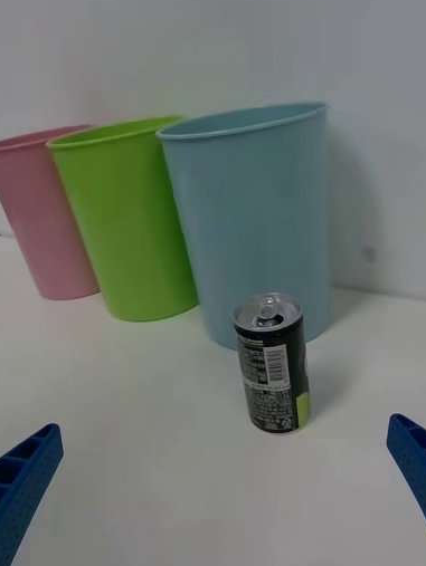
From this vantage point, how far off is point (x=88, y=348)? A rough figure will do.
Approx. 52 cm
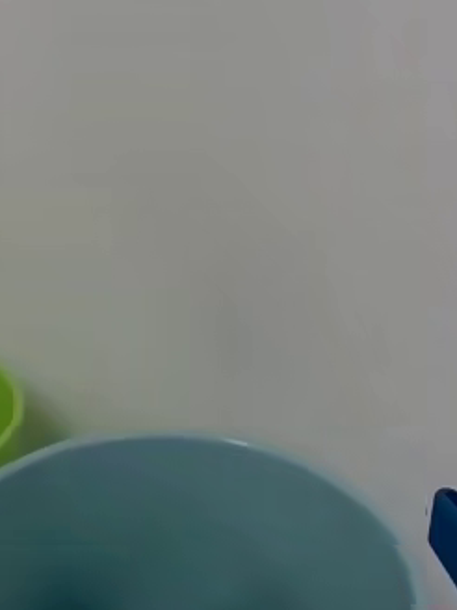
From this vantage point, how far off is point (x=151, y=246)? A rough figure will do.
Approx. 33 cm
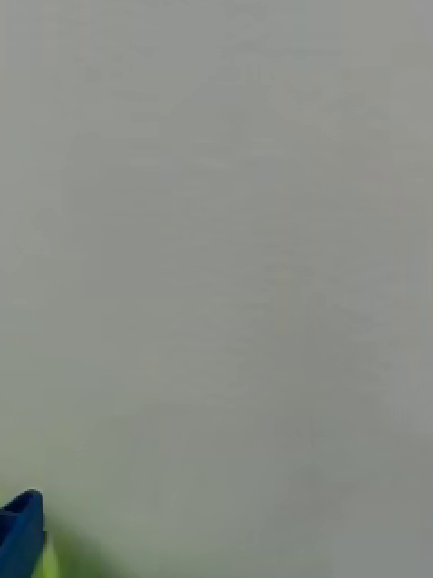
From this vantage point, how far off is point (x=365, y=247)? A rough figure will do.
Approx. 19 cm
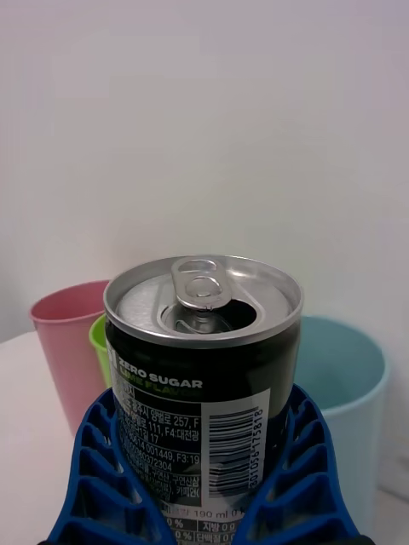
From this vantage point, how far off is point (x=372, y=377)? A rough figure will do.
Approx. 30 cm
